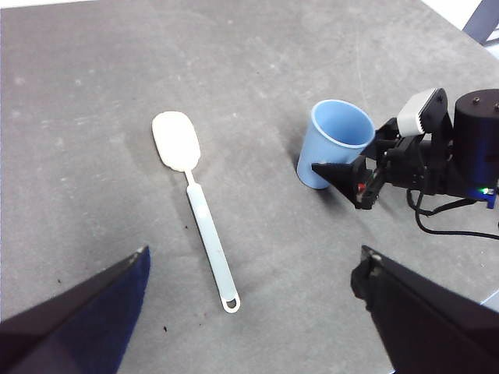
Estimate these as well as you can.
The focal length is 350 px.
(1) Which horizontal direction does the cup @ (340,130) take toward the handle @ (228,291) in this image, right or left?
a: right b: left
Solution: b: left
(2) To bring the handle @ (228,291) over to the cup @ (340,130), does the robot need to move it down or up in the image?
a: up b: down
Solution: a: up
